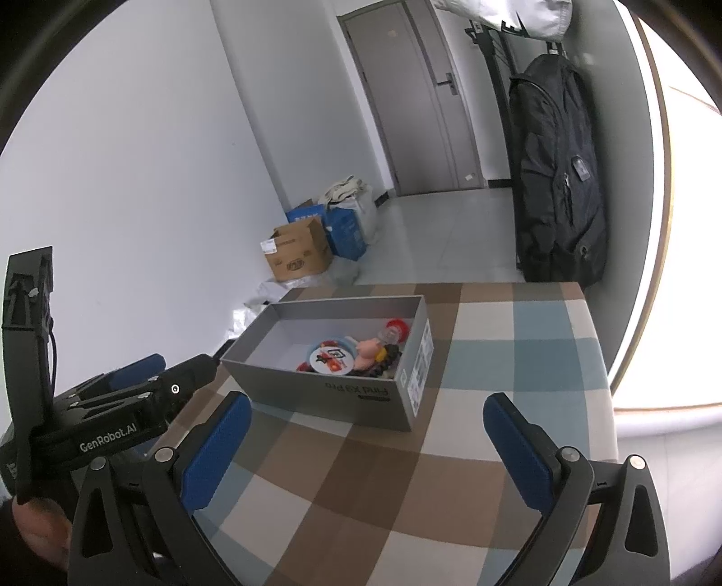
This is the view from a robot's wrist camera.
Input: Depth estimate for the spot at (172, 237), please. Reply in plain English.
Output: Approximately 84.7 cm.
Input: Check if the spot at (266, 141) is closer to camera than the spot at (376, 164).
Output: Yep.
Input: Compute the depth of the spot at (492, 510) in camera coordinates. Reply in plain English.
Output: I'd estimate 12.8 cm.
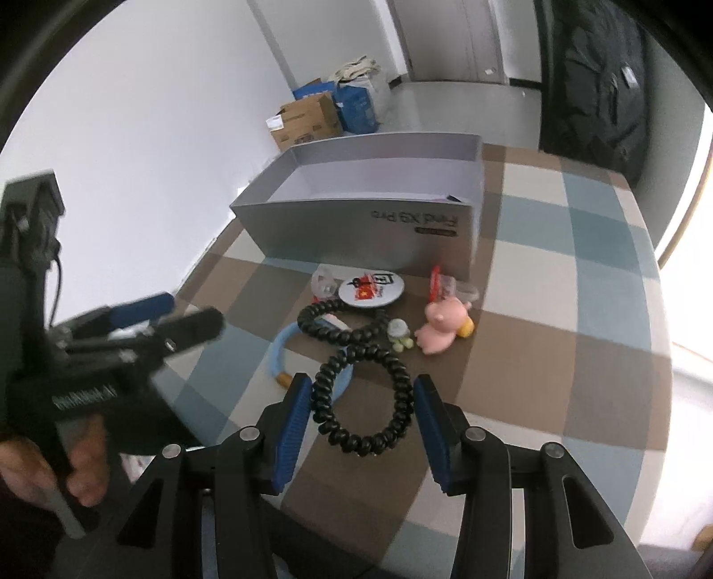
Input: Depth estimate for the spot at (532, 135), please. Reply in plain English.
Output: Approximately 94.6 cm.
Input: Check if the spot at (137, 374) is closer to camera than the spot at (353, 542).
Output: Yep.
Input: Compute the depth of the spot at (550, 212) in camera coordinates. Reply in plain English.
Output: I'd estimate 17.7 cm.
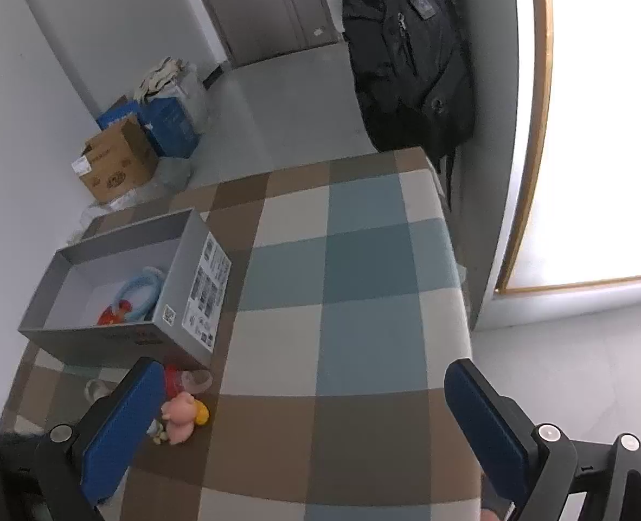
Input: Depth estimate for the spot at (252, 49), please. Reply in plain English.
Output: Approximately 208.4 cm.
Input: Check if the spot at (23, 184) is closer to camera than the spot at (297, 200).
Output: Nope.
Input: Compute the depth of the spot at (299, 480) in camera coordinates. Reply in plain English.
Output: I'd estimate 14.7 cm.
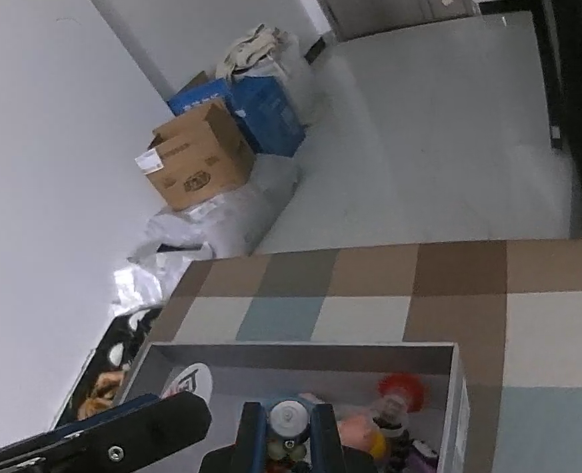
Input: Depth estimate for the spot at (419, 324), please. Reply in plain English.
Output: Approximately 23.6 cm.
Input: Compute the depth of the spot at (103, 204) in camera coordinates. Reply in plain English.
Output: I'd estimate 107.4 cm.
